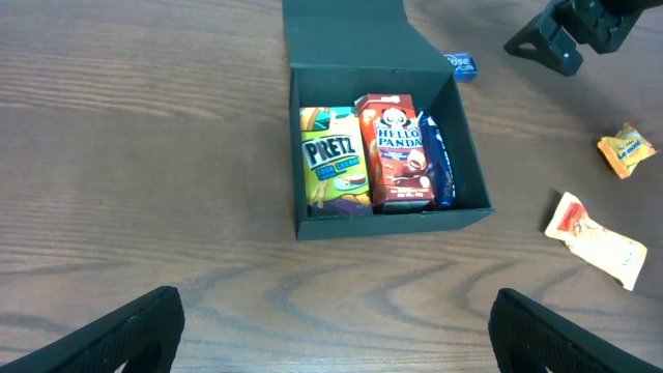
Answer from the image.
Q1. If I'm looking through this camera, how far away is the spot at [32, 313]? Measure in cm.
A1. 32 centimeters

Q2. Is it the spot at [621, 171] or the spot at [435, 209] that's farther from the camera?
A2. the spot at [621, 171]

Q3. Roughly how far is the spot at [621, 171] from the spot at [260, 228] in the actual scene? Measure in cm.
A3. 50 centimeters

Q4. Estimate the distance between the camera and the spot at [240, 256]. Measure in cm.
A4. 37 centimeters

Q5. How far does the camera sit from the spot at [260, 228]? Measure in cm.
A5. 38 centimeters

